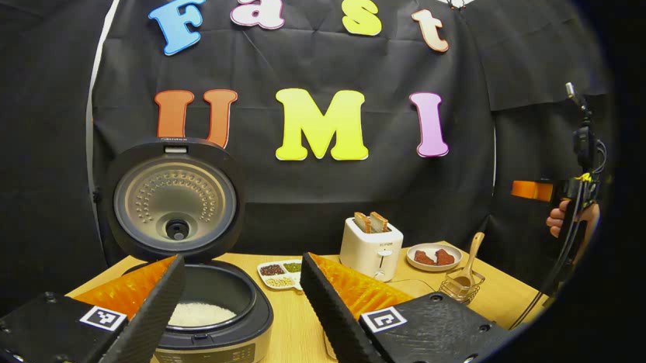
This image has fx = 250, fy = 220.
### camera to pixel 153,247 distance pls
31.8cm

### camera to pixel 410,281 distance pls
56.9cm

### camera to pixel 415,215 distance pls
90.6cm

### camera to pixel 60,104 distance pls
42.0cm

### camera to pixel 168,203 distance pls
32.0cm

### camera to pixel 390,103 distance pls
86.8cm

